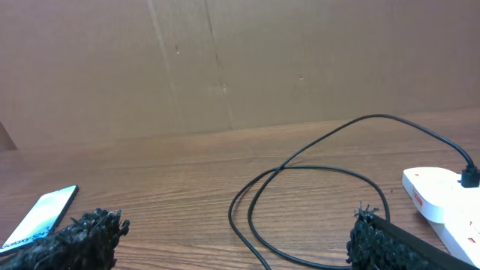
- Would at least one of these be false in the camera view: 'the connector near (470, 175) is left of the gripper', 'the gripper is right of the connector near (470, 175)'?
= yes
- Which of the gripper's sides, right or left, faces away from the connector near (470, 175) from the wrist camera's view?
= left
